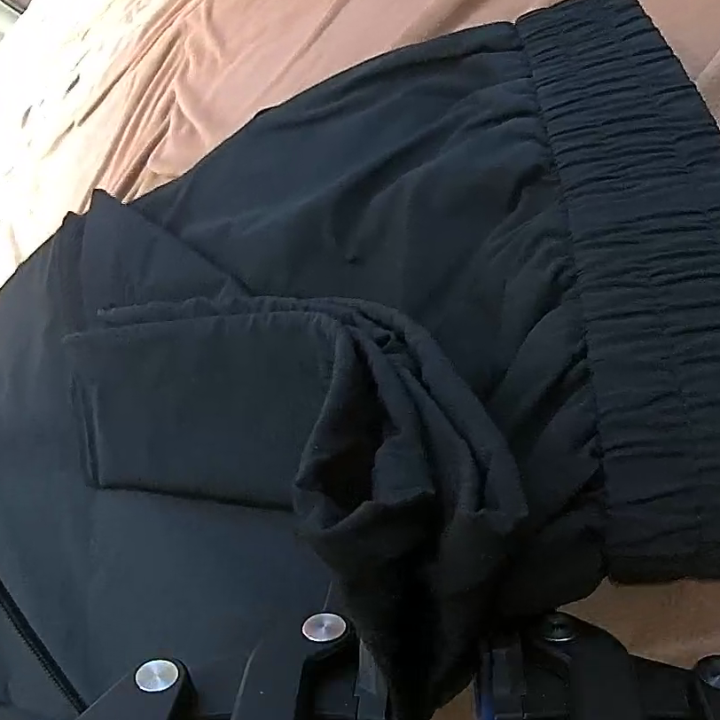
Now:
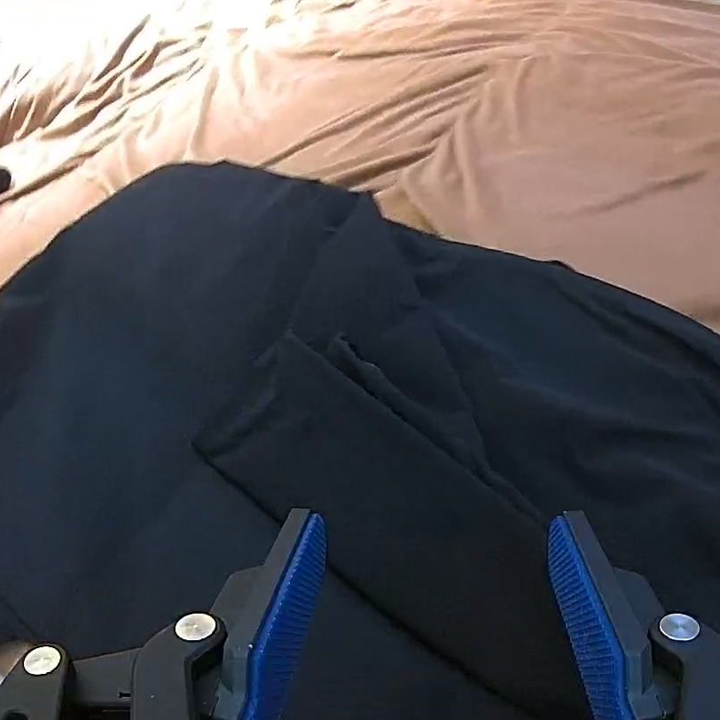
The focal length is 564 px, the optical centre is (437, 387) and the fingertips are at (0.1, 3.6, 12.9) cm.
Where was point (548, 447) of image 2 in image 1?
[312, 255]
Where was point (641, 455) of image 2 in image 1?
[392, 183]
